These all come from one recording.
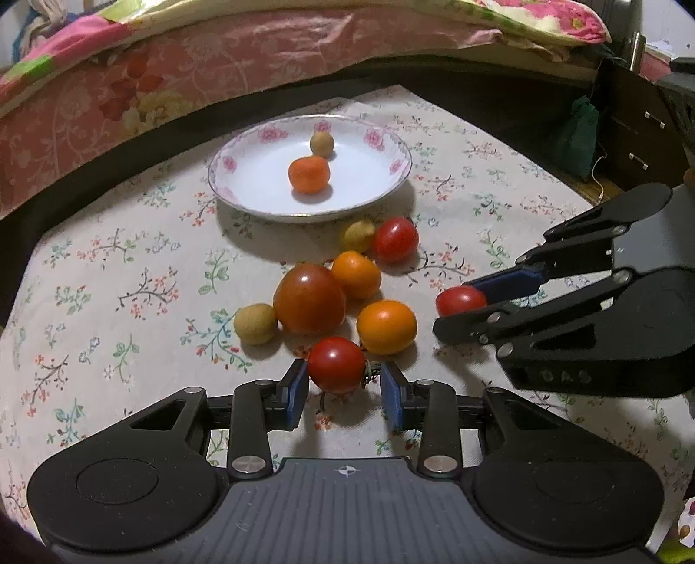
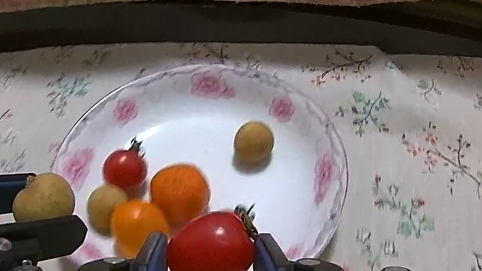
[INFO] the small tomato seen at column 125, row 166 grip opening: 0.03 meters
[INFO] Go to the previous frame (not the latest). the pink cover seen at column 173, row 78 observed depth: 0.26 meters
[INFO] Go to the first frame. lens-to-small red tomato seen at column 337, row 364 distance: 0.14 meters
